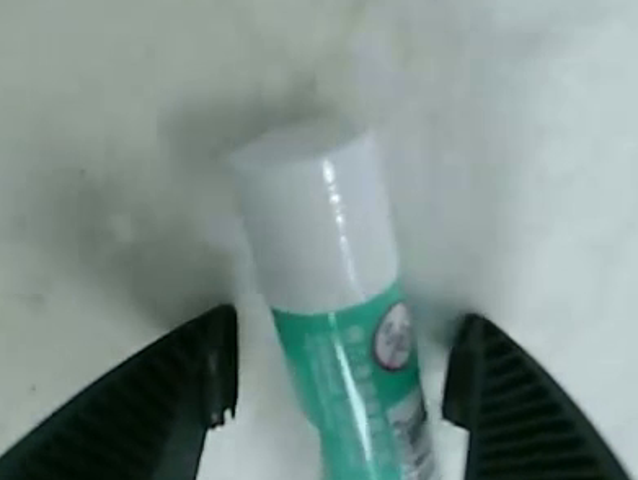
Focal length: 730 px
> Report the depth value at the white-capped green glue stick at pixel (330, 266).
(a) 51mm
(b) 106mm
b
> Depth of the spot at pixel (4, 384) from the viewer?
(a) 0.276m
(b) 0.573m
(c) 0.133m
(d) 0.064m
c
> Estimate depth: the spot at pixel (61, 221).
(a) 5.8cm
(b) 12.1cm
b
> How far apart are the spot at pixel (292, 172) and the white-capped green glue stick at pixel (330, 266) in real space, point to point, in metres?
0.015m
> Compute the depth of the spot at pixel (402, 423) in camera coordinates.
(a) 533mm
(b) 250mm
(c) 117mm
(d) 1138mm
c
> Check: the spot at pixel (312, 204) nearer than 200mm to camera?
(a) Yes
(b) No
a
